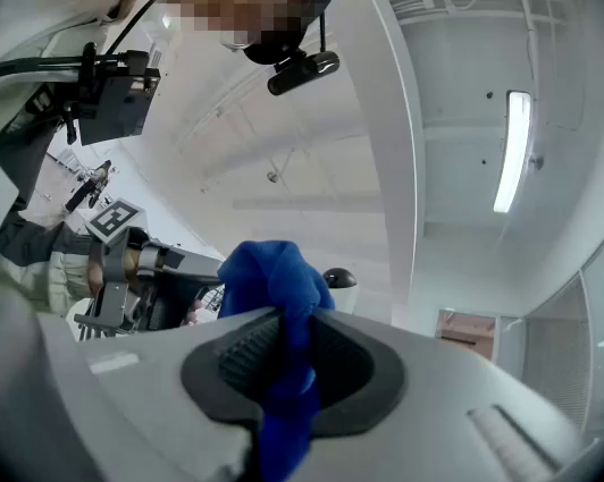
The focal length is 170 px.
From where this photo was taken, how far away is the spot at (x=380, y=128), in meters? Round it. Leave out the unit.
0.68
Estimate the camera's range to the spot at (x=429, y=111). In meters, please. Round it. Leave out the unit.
1.35
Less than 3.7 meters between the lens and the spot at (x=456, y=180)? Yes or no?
yes
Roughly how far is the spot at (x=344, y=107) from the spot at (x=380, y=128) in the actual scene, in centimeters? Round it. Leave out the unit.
157
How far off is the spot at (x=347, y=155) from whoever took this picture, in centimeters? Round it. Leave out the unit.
228
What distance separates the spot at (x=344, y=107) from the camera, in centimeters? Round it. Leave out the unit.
174
